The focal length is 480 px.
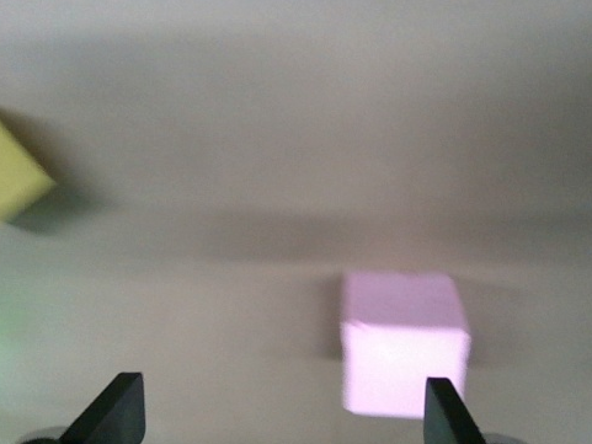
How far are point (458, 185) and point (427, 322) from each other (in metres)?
0.077

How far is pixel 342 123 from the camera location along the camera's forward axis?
0.823 ft

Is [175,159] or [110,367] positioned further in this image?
[110,367]

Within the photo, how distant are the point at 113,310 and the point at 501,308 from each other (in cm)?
26.6

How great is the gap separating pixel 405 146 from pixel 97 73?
6.65 inches

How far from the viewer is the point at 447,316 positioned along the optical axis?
25.1 centimetres

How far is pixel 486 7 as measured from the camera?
0.213 meters

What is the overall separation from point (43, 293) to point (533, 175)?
333 millimetres

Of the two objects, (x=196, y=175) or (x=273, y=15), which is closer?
(x=273, y=15)

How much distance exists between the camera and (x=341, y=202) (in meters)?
0.275

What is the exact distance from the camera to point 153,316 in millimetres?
344

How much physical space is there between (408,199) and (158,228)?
15.5 centimetres

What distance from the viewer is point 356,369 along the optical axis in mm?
261

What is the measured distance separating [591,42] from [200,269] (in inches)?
9.92

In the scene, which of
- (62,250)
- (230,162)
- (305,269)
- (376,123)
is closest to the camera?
(376,123)

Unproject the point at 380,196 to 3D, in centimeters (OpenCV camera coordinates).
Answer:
(4.8, -1.5, 26.9)

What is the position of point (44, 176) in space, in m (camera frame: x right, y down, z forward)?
(-0.153, -0.028, 0.296)

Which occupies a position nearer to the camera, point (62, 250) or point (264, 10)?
point (264, 10)

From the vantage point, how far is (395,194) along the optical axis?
26.8cm

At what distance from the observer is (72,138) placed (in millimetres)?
281

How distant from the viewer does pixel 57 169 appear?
11.52 inches

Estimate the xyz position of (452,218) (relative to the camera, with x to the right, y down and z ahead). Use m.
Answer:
(0.090, -0.002, 0.270)

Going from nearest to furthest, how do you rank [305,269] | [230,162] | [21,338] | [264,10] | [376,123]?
[264,10] < [376,123] < [230,162] < [305,269] < [21,338]
